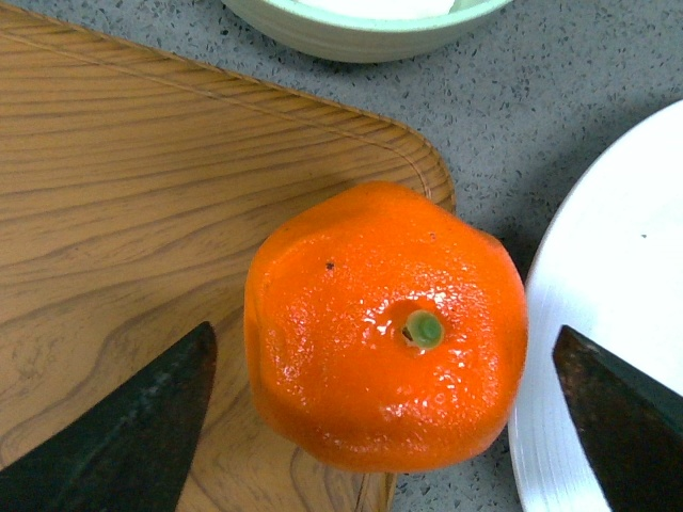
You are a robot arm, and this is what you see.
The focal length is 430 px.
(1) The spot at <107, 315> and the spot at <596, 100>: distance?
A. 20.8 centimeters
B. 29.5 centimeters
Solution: A. 20.8 centimeters
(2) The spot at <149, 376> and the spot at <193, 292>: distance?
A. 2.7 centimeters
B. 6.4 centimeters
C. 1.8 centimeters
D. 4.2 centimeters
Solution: B. 6.4 centimeters
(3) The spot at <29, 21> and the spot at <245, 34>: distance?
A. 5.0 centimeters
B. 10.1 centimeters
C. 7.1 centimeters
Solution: C. 7.1 centimeters
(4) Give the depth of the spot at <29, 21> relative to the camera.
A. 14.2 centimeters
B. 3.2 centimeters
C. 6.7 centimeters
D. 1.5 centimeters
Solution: A. 14.2 centimeters
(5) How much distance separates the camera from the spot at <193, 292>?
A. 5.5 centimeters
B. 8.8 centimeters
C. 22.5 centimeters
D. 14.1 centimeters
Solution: D. 14.1 centimeters
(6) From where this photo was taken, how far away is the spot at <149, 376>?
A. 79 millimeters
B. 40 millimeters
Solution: A. 79 millimeters
